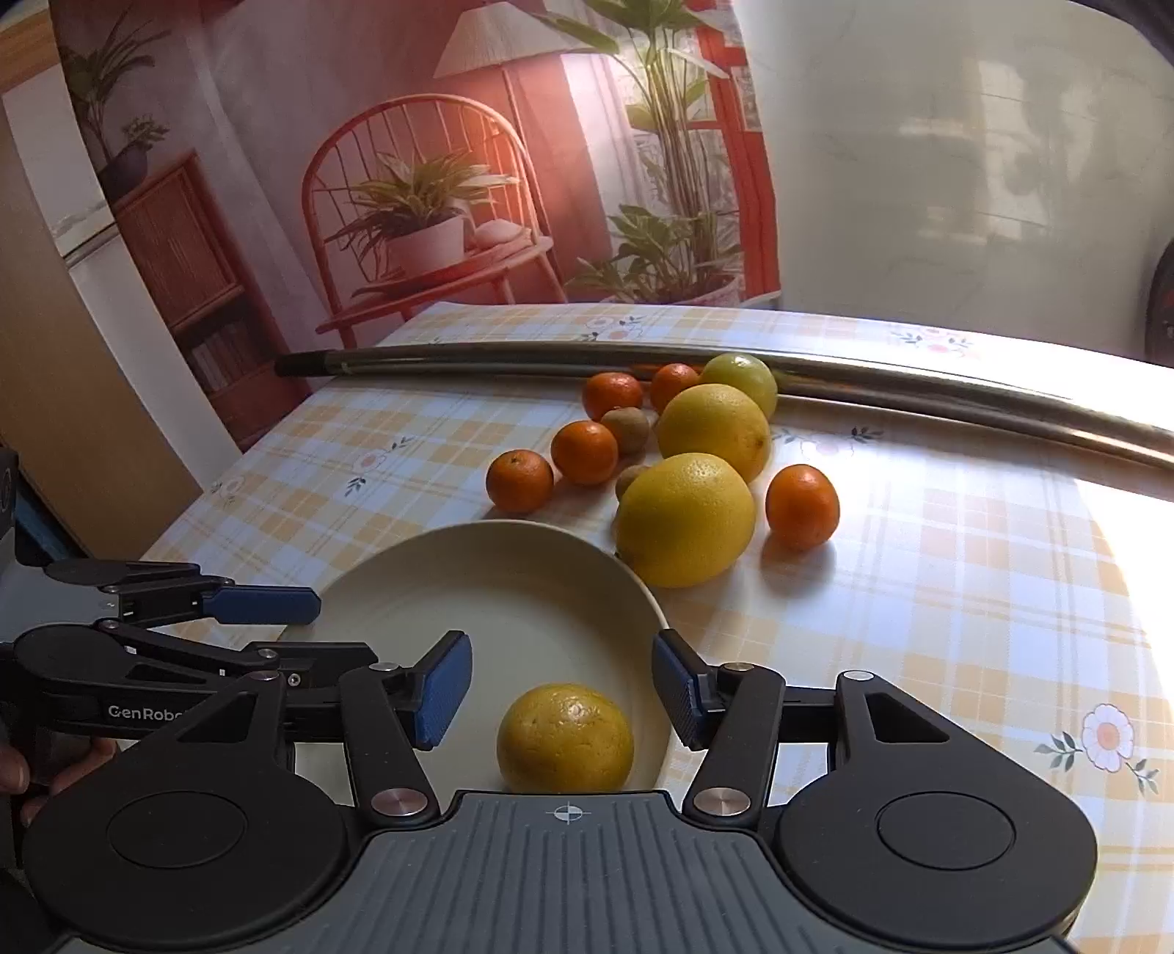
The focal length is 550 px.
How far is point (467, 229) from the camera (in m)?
0.871
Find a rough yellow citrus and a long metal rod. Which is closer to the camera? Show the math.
Rough yellow citrus: at (687, 514), depth: about 21.4 cm
Long metal rod: at (963, 398), depth: about 25.1 cm
Compare the depths: 21.4 < 25.1
Closer to the camera: rough yellow citrus
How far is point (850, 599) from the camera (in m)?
0.212
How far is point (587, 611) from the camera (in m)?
0.236
